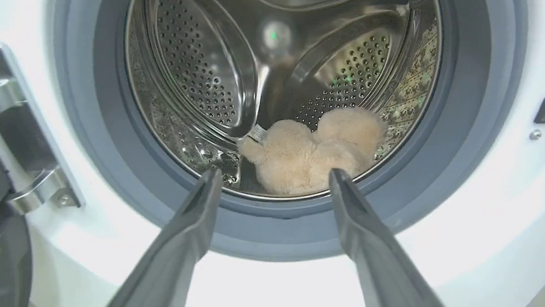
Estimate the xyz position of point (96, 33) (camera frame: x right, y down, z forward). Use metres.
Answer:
(-0.116, -0.079, 0.181)

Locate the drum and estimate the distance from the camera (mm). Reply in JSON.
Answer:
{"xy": [193, 68], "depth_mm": 565}

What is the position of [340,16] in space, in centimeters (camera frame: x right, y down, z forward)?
(12.4, -25.4, 50.7)

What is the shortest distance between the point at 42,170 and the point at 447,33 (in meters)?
0.365

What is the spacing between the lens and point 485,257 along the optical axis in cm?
26.7

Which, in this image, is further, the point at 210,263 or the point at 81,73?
the point at 210,263

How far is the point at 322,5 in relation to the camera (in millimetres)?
492

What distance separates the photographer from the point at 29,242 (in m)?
0.226

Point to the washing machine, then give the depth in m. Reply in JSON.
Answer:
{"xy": [487, 179], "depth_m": 0.242}

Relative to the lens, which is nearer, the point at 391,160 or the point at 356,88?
the point at 391,160

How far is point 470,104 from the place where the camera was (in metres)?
0.218

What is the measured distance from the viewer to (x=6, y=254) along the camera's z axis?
197 mm

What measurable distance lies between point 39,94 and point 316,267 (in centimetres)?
29.9

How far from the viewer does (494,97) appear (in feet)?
0.648

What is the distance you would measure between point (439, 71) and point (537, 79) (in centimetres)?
8.2

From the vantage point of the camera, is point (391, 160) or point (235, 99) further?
point (235, 99)

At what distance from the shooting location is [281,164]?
45.2 centimetres

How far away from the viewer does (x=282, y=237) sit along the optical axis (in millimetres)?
296

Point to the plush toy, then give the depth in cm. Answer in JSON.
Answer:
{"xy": [310, 151], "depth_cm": 45.5}

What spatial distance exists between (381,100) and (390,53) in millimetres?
94
